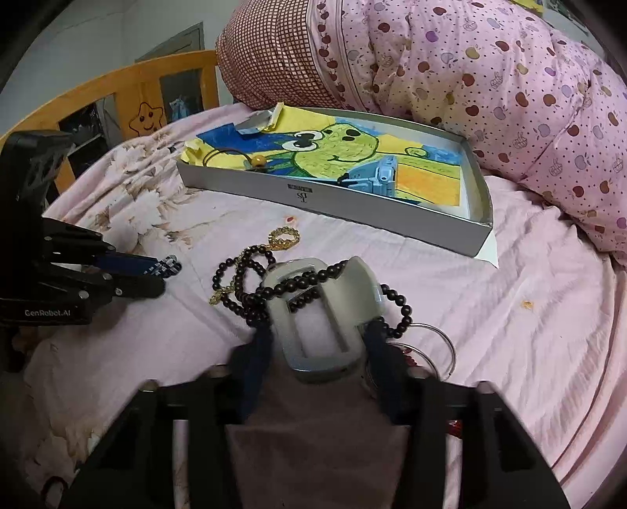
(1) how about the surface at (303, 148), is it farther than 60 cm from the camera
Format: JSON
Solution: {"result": false}
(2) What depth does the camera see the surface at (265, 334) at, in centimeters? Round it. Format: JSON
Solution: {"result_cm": 10}
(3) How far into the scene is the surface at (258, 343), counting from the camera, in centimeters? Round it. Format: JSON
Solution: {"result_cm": 10}
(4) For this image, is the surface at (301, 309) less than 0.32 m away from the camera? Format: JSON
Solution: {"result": true}
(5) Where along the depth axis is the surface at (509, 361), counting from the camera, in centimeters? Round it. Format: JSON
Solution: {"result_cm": 10}
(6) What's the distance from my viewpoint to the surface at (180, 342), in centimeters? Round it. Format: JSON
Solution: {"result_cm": 12}
